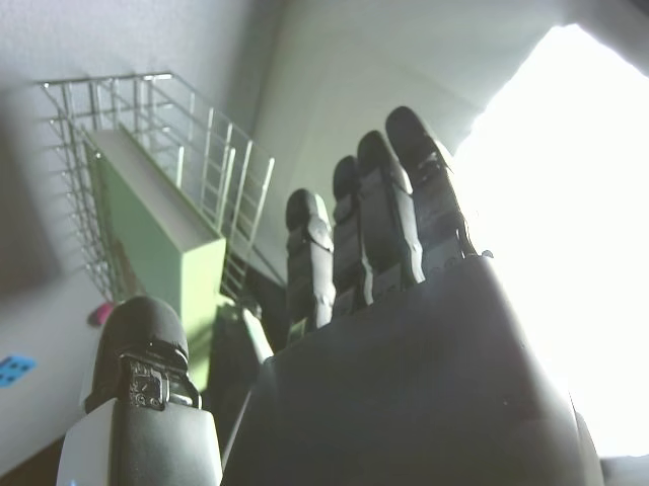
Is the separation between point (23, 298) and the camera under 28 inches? yep
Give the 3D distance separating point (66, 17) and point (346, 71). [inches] 11.0
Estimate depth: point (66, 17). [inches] 9.1
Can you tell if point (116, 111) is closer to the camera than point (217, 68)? yep
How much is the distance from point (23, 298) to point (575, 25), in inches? 24.4
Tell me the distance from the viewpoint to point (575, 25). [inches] 11.9
